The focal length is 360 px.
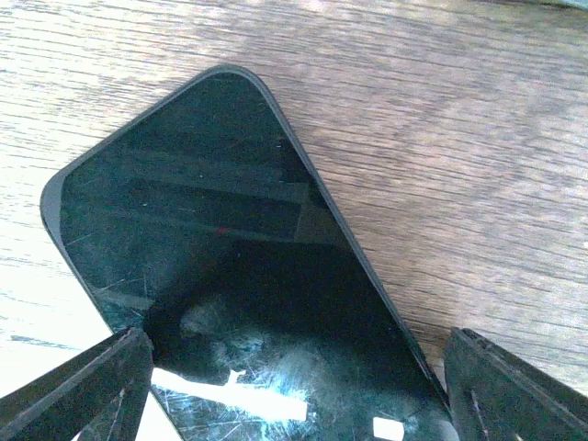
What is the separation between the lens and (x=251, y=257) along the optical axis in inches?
3.70

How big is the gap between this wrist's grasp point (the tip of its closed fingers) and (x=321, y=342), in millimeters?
7

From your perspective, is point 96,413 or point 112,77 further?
point 112,77

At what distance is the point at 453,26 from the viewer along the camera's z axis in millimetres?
84

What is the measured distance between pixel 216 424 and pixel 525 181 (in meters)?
0.107

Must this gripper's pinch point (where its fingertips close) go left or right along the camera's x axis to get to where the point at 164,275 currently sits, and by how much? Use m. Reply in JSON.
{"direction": "left", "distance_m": 0.036}

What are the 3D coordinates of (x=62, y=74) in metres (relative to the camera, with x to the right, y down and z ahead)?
(-0.062, -0.039, 0.096)

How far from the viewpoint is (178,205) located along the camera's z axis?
0.093 m

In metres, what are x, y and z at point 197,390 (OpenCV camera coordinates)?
(-0.027, 0.049, 0.101)

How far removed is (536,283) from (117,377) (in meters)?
0.105

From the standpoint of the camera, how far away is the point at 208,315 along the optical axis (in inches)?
3.84

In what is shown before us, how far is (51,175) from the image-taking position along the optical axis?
101 mm

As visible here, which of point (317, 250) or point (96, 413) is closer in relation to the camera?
point (96, 413)

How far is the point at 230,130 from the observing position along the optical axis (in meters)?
0.089

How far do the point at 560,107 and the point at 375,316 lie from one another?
68mm

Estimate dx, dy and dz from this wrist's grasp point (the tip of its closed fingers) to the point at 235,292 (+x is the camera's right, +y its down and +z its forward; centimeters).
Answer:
(-1.7, -1.5, 0.1)

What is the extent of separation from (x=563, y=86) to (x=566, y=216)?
0.031 meters

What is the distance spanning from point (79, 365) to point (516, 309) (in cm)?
10.5

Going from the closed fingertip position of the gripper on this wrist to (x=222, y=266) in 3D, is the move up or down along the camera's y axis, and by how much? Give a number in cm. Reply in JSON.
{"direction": "up", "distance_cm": 2.2}

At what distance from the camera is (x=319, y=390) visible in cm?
9.8

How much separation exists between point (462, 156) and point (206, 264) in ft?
0.234

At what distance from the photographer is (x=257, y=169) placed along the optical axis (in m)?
0.090

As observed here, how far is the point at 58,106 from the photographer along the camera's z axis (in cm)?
9.7

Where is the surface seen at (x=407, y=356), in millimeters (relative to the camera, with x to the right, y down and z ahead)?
(31, 36, 95)
